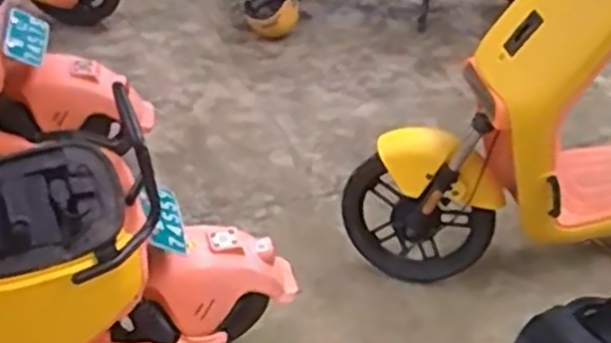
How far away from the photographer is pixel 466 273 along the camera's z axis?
1.935 m

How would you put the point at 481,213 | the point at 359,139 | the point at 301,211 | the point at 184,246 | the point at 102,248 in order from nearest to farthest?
the point at 102,248 < the point at 184,246 < the point at 481,213 < the point at 301,211 < the point at 359,139

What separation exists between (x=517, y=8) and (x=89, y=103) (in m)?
1.047

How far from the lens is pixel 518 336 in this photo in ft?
6.013

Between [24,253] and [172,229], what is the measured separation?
26.9 cm

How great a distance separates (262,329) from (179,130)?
0.839 meters

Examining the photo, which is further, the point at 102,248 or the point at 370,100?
the point at 370,100

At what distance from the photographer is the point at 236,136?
2.438 meters

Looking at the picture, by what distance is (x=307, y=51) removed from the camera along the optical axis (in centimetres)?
281.9

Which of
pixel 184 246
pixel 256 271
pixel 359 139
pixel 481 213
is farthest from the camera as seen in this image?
pixel 359 139

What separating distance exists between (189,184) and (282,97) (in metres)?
0.530

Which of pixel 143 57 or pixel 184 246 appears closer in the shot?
pixel 184 246

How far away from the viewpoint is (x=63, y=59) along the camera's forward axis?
1.964m

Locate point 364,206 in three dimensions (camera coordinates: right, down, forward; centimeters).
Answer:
(14.7, 8.7, 192.2)

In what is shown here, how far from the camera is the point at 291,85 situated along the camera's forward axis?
2.624 metres

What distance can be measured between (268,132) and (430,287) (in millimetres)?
802

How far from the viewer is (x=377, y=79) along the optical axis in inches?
107.62

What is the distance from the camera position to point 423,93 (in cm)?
268.6

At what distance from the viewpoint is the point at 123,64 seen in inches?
105.04

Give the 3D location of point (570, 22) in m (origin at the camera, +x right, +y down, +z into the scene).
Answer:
(0.512, -0.287, 1.504)

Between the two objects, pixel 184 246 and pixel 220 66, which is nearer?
pixel 184 246

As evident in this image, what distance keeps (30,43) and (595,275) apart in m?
1.539

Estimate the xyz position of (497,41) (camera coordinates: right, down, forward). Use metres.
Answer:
(0.401, -0.269, 1.624)
